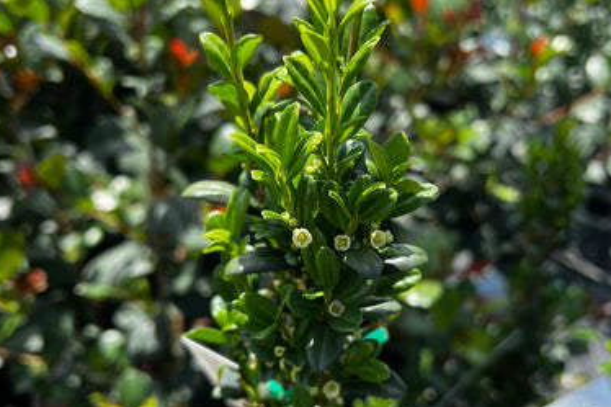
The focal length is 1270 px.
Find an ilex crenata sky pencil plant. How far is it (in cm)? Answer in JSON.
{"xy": [306, 283], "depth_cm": 61.4}
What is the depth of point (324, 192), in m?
0.58
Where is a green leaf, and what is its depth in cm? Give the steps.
Position in the image: (120, 263)
Opposite edges: (82, 277), (151, 254)
Apparent size = √((151 − 82)² + (277 − 254)²) = 73 px
Actual size ≈ 5.3 cm
Depth = focal length × actual size ÷ apparent size = 1270 × 5.3 ÷ 73 = 92.2 cm
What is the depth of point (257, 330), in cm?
60.6
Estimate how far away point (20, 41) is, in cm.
92.0
